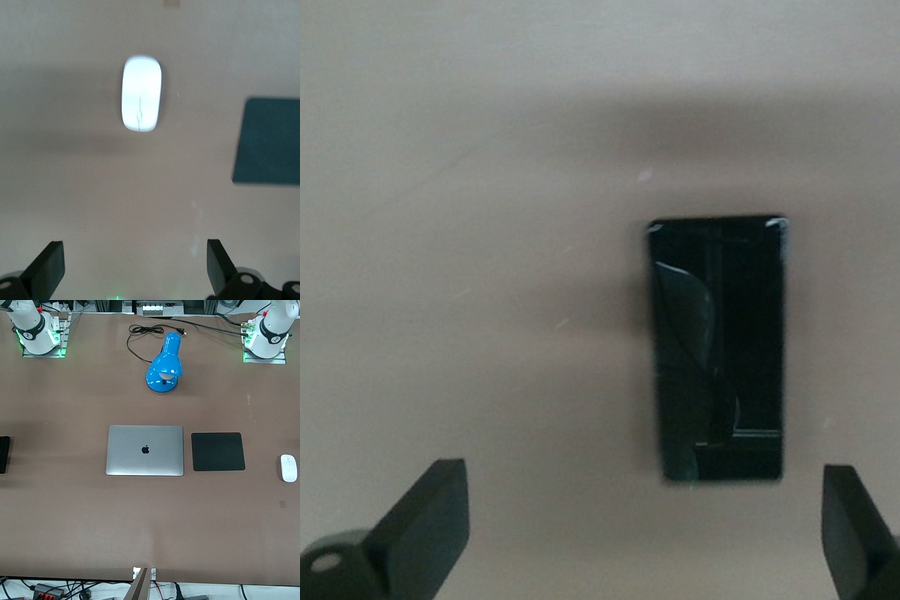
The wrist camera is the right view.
Prompt: How far in front of the end effector tip, along its axis, is the phone at <718, 365>?
Response: Approx. 15.6 cm.

Prompt: How should I move, left or right, to get my gripper in line with the phone at <718, 365>?
Response: Right for the phone at <718, 365>.

